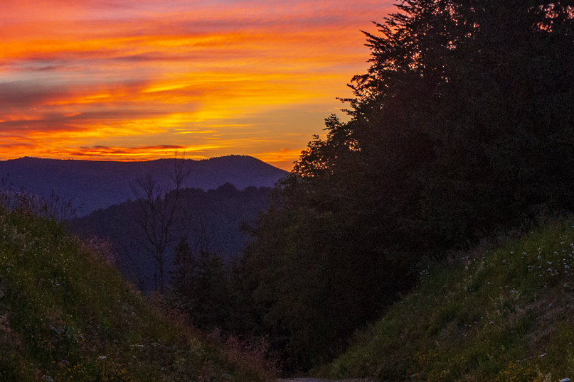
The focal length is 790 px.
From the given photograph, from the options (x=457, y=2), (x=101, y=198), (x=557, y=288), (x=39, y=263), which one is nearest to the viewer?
(x=39, y=263)

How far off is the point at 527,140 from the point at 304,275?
1205 centimetres

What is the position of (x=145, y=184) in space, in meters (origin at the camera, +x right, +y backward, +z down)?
(-9.42, -54.94, -0.39)

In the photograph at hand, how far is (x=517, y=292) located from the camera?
16.0m

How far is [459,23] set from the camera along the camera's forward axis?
1138 inches

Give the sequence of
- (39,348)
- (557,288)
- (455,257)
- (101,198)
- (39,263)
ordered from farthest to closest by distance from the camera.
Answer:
(101,198) → (455,257) → (557,288) → (39,263) → (39,348)

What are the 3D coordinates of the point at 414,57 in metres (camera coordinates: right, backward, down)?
(5.30, -32.29, -5.48)

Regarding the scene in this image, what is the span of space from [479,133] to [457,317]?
10.8 m

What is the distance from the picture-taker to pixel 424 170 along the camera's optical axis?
2989cm

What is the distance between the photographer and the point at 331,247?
107ft

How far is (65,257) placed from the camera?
13.2m

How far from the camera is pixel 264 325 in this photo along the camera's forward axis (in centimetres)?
4948

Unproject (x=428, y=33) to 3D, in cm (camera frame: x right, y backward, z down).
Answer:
(565, -3098, -624)

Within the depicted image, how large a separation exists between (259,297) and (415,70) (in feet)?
52.9

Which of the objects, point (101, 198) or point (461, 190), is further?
point (101, 198)

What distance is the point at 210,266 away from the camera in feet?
208

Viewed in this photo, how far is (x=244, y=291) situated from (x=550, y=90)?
1352 inches

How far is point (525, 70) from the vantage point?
2651 centimetres

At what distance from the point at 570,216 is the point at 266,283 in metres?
22.4

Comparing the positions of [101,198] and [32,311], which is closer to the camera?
[32,311]

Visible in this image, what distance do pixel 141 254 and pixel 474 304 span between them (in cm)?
5368

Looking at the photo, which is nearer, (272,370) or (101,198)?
(272,370)

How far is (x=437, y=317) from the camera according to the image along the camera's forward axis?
19034 mm
